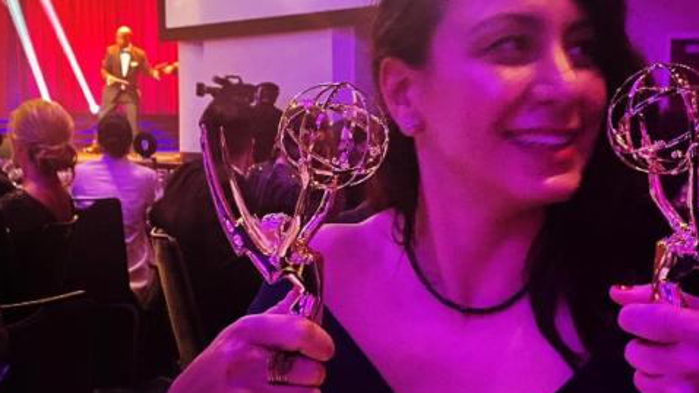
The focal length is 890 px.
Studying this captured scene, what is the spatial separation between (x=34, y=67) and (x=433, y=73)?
9942 mm

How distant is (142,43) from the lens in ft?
34.9

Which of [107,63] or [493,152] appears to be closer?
[493,152]

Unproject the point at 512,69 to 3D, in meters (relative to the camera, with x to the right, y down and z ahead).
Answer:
(0.16, -0.12, 0.86)

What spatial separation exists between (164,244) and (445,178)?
0.90m

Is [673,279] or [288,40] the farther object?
[288,40]

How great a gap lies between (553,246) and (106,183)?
2.65 metres

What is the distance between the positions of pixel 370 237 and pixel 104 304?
6.36 feet

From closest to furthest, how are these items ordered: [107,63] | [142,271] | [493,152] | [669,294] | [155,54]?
1. [669,294]
2. [493,152]
3. [142,271]
4. [107,63]
5. [155,54]

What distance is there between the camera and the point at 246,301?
207 cm

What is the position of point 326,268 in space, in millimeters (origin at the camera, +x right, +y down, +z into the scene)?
(-27, 87, 1075)

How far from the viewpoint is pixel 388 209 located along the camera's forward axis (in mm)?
1113

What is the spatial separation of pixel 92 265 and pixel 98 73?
8601 mm

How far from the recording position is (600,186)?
103 cm

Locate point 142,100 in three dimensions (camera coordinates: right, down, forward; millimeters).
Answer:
(-2527, -1182, 10954)

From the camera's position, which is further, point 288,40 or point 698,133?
point 288,40

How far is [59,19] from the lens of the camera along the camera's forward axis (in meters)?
10.8

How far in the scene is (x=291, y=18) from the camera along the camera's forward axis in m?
4.11

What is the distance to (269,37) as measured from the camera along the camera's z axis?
4.49 m

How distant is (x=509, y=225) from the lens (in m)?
1.00

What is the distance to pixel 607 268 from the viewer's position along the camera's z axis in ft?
3.27

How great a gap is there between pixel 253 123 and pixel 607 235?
1.49 m

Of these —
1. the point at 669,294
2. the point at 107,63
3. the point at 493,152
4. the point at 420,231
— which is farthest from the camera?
the point at 107,63
